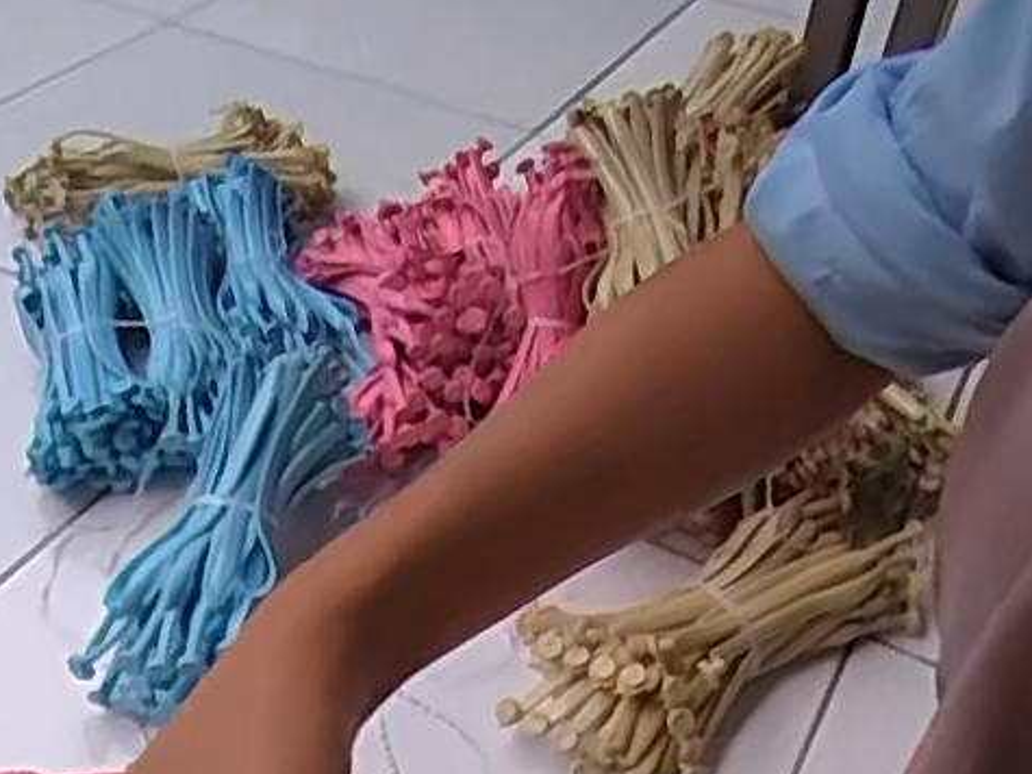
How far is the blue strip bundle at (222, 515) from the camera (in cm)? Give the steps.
Opposite edges: (331, 349), (111, 713)
True span ≈ 22.0 cm
Span in the image = √((331 - 111)² + (713 - 349)²) = 425 px
Focal length ≈ 1310 px
Depth = focal length × true span / span in the image = 1310 × 22.0 / 425 = 67.8 cm
